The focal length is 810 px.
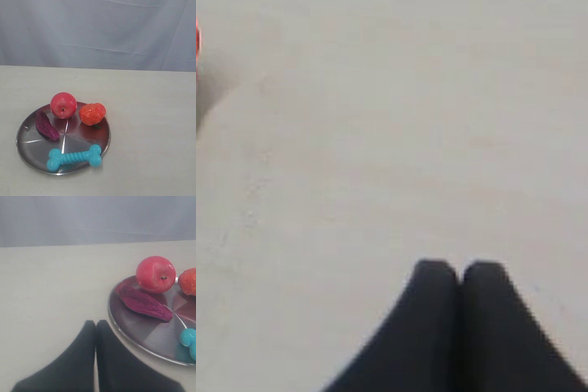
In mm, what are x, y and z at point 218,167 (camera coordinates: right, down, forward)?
(-90, -15, 430)

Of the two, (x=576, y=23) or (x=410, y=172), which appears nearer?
(x=410, y=172)

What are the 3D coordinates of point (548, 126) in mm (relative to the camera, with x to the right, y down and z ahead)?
(91, -40, 466)

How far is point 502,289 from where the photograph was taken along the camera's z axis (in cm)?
11.0

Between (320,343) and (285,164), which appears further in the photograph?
(285,164)

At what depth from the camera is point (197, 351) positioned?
0.340 m

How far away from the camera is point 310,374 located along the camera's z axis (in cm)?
33.2

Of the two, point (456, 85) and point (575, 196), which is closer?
point (575, 196)

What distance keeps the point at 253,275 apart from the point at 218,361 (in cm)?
4.7

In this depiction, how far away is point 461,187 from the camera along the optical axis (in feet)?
1.384

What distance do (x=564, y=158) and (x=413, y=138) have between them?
0.276ft

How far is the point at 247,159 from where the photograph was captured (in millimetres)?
437

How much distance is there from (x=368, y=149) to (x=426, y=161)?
0.107 feet

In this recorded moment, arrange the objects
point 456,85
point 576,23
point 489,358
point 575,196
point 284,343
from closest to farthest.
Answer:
point 489,358, point 284,343, point 575,196, point 456,85, point 576,23

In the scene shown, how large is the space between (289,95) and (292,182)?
0.272 feet

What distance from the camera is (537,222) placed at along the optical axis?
40.3 centimetres

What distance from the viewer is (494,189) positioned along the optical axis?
0.422 metres

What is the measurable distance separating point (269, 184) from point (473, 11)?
0.234 meters

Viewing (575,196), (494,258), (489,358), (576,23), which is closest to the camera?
(489,358)

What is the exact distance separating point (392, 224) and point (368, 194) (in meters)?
0.025

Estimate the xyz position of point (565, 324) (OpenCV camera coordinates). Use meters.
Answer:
(0.075, 0.055, 0.354)

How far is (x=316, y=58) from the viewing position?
517 millimetres

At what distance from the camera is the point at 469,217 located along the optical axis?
0.405 m
